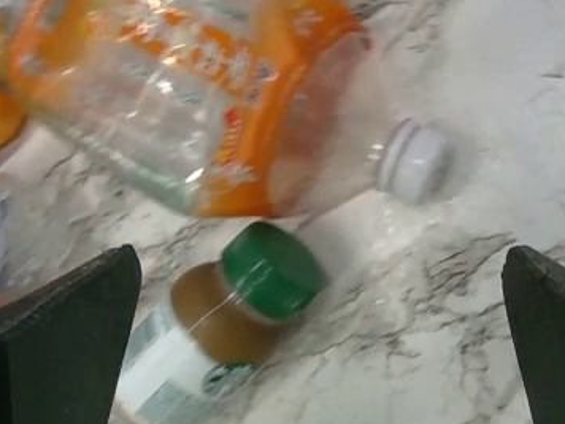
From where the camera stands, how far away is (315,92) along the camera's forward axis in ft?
0.787

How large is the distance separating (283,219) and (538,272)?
17.5 centimetres

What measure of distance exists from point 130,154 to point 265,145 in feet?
0.222

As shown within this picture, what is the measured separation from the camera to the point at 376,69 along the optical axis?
265mm

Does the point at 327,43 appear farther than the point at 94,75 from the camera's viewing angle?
No

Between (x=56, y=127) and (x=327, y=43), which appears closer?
(x=327, y=43)

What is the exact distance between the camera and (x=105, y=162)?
0.905 feet

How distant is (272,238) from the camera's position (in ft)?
0.822

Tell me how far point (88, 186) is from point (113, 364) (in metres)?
0.223

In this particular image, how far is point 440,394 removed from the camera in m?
0.252

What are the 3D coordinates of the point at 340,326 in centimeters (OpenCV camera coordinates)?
(2.6, 5.0, 27.3)

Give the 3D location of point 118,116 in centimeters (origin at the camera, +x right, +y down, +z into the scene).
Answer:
(-6.9, -4.1, 27.0)

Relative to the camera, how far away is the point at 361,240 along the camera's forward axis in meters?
0.269

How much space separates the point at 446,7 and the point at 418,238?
3.84 inches

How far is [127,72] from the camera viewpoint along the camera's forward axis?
0.887ft

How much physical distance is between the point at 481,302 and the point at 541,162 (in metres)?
0.060

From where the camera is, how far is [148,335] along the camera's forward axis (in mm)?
259

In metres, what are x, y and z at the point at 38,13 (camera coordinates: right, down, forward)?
(-0.103, -0.084, 0.270)

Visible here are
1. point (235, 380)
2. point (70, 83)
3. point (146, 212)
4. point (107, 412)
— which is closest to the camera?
point (107, 412)

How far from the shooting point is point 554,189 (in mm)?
229

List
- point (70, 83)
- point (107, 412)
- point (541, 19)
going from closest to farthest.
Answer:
1. point (107, 412)
2. point (541, 19)
3. point (70, 83)

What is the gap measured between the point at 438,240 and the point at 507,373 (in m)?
0.058

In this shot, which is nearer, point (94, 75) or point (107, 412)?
point (107, 412)
